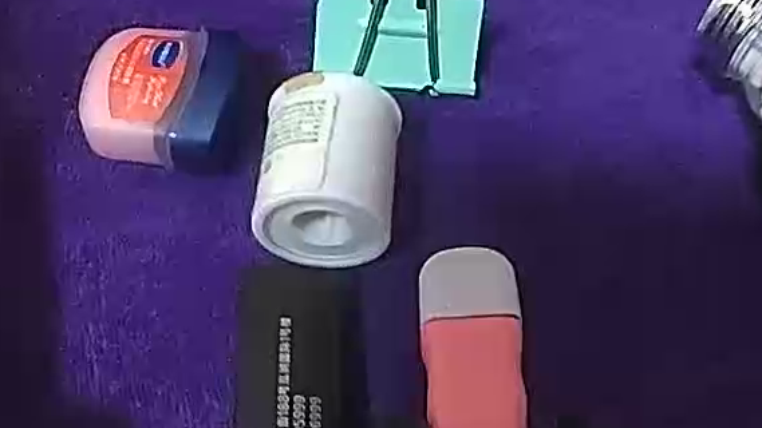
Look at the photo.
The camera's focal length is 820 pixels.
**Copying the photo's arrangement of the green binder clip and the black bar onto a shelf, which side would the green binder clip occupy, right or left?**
right

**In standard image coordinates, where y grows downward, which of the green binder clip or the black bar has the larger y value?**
the black bar

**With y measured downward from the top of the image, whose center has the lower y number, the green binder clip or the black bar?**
the green binder clip

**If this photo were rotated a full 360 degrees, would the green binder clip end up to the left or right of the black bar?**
right

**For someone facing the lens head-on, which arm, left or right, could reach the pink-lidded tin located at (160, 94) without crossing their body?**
right

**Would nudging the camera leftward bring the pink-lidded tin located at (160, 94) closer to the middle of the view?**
yes

